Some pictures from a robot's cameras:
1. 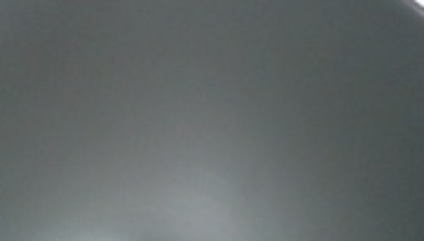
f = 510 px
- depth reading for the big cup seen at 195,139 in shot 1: 10.8 cm
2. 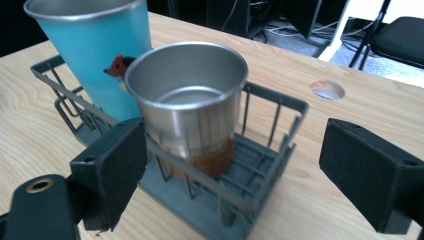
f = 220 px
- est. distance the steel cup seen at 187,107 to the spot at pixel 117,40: 8.3 cm
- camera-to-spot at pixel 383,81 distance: 34.1 cm
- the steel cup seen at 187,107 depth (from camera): 11.5 cm
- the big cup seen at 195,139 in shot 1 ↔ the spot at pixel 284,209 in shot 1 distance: 2.2 cm
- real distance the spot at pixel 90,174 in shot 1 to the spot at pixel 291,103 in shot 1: 4.4 cm
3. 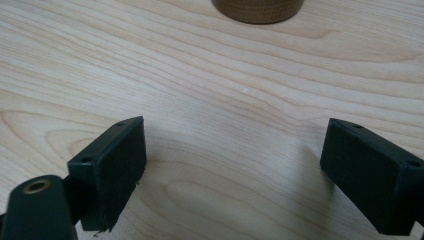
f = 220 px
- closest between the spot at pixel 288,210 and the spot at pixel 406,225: the spot at pixel 406,225
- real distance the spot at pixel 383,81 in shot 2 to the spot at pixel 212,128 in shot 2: 34.9 cm
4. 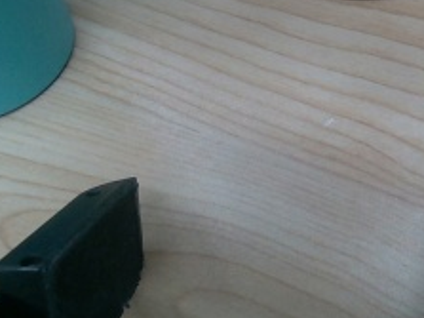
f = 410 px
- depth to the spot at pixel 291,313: 9.1 cm
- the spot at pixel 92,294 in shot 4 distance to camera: 7.0 cm
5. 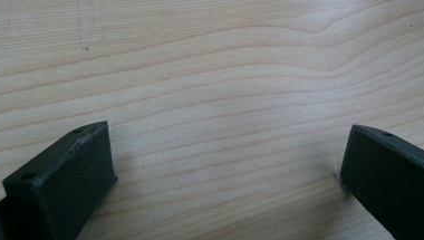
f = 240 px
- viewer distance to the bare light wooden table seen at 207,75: 11.6 cm
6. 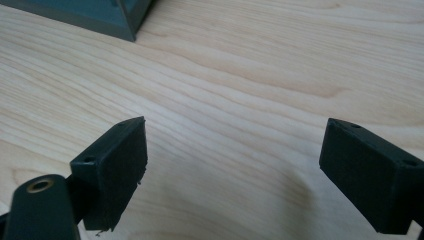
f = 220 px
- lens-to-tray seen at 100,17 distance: 16.2 cm
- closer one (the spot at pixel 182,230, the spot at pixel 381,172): the spot at pixel 381,172
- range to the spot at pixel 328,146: 8.6 cm
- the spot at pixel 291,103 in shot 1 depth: 9.8 cm
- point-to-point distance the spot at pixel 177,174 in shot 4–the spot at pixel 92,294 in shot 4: 4.8 cm
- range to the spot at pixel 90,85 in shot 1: 9.6 cm
